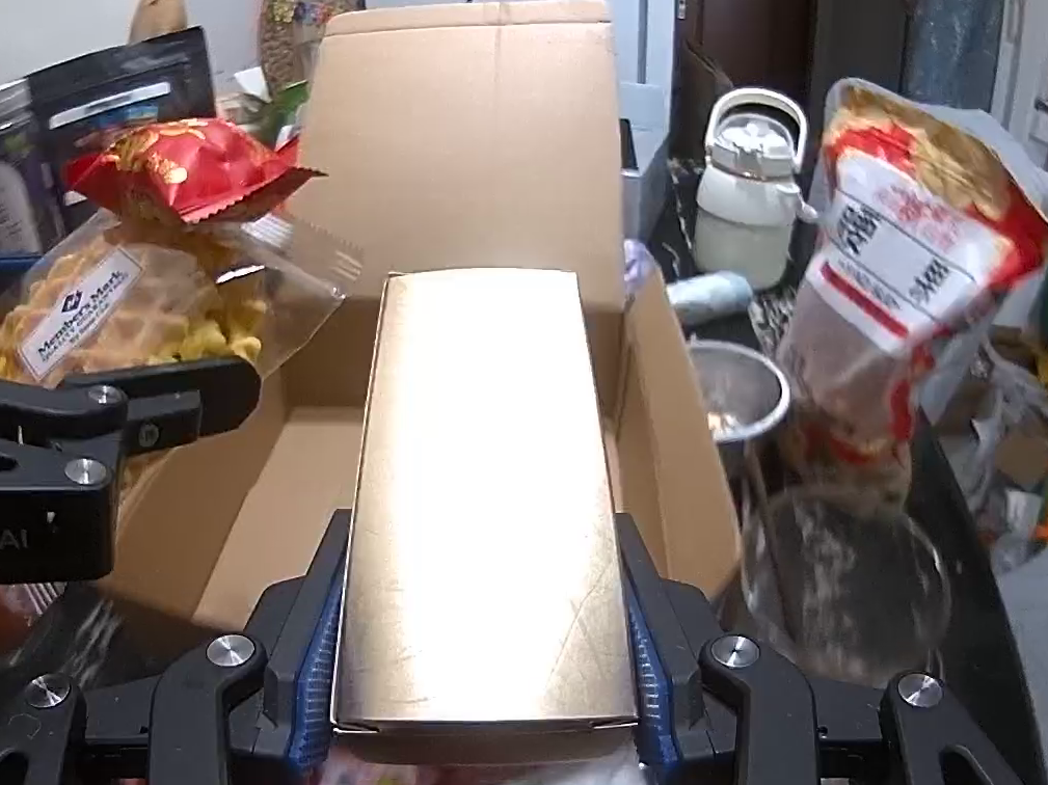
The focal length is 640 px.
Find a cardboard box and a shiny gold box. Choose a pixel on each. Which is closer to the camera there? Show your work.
Cardboard box: pixel (464, 129), depth: about 42.3 cm
Shiny gold box: pixel (482, 621), depth: about 8.6 cm
Compare the depths: 8.6 < 42.3
Answer: shiny gold box
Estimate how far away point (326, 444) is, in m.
0.416
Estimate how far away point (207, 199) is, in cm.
14.6
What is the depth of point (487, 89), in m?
0.429
